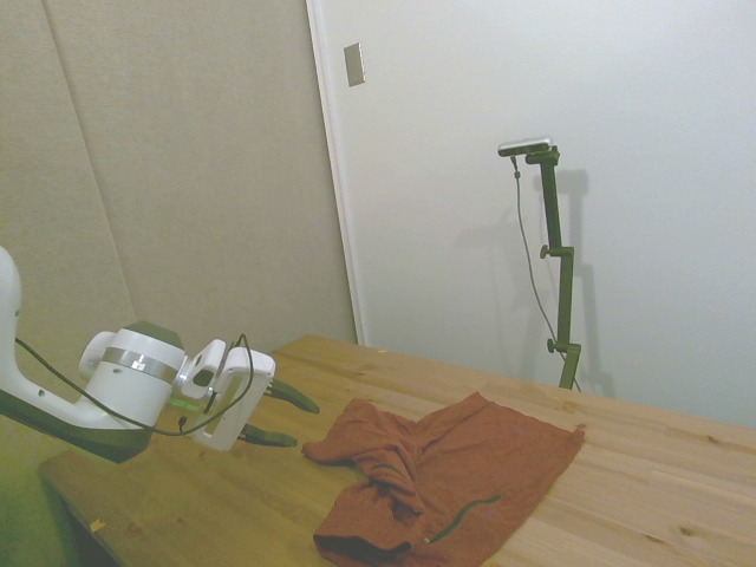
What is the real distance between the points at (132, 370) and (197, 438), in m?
0.230
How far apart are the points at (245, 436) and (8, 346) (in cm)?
40.0
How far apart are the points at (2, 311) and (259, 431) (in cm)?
43.6
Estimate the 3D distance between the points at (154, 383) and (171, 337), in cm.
6.5
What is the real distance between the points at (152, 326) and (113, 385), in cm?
8.8
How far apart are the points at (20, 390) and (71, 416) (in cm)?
6.5
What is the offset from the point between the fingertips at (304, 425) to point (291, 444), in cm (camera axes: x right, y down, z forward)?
-2.3, 3.4, 0.5
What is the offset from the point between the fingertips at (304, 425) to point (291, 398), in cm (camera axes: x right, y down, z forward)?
-1.4, -5.8, -4.5
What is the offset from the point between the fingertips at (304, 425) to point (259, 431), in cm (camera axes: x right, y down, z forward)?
-7.5, 0.8, -0.7
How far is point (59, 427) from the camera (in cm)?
51.2
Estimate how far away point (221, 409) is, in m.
0.737
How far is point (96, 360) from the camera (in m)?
0.634
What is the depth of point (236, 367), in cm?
68.8
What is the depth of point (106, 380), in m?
0.575
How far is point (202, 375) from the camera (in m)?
0.678
